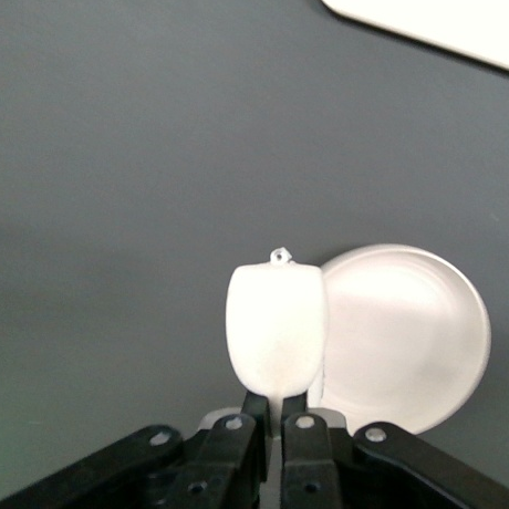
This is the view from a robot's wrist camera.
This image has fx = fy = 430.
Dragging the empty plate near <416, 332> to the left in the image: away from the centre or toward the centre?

Toward the centre

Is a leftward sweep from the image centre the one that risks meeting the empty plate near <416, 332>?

No

